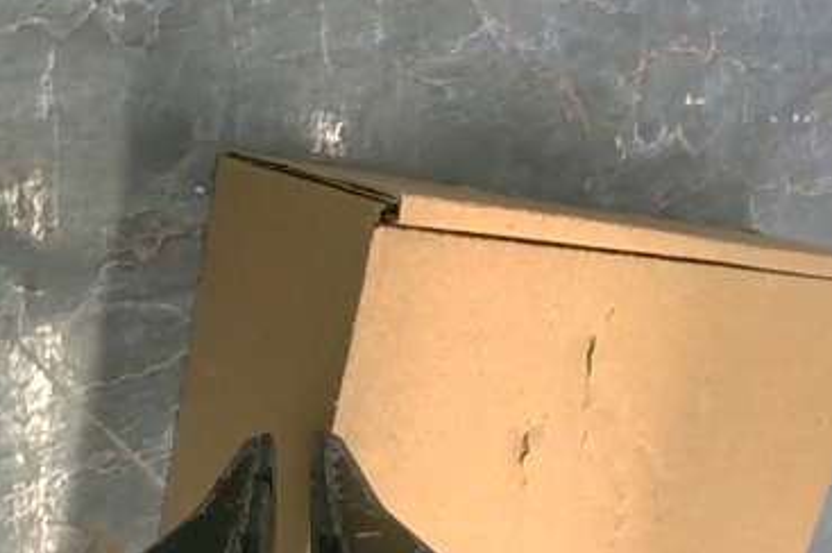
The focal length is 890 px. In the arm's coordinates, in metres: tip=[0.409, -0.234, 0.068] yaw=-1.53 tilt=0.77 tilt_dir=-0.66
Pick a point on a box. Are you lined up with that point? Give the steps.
Box: at (601, 406)
Where the gripper would land, going straight down: (151, 365)
Error right in the image ≈ 0.079 m
Error up in the image ≈ -0.008 m
Image right, in the arm's axes = (cos(yaw), sin(yaw)) = (cos(-1.53), sin(-1.53)) = (0.041, -0.999)
Image up, in the arm's axes = (-sin(yaw), cos(yaw)) = (0.999, 0.041)
Move = error right × image right + error up × image up = 0.079 × (0.041, -0.999) + (-0.008) × (0.999, 0.041) = (-0.005, -0.079) m
Target = tip + move = (0.409, -0.234) + (-0.005, -0.079) = (0.404, -0.313) m
Distance to move = √((-0.005)² + (-0.079)²) = 0.079 m
Lined up (within 0.02 m)? 0.079 ≥ 0.02, so no
